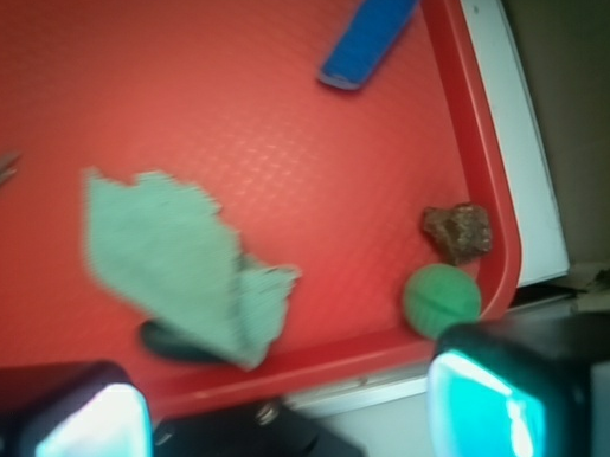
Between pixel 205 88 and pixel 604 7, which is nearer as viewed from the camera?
pixel 604 7

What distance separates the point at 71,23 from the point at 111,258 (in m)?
0.152

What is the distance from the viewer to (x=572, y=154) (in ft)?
0.763

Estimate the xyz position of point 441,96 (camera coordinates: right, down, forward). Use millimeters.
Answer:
(87, -84, 252)

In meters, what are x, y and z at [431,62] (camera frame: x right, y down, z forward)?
(0.081, -0.107, 0.253)

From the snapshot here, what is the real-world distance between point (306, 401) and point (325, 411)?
1.3 centimetres

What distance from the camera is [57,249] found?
8.76 inches

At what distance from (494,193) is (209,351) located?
0.622 ft

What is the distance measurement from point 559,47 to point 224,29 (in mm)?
200

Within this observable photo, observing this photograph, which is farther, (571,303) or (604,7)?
(571,303)

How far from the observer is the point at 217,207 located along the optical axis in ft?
0.758

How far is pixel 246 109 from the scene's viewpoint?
240 millimetres

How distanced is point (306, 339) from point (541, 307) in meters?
0.153

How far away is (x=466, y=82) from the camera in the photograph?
0.781ft

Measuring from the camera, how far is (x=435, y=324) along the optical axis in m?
0.204

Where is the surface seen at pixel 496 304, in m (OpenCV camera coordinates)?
(0.114, 0.045, 0.230)

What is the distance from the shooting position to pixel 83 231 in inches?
8.86

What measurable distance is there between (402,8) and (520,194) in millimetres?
139

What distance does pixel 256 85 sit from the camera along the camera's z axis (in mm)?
241

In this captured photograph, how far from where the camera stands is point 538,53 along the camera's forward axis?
239 mm
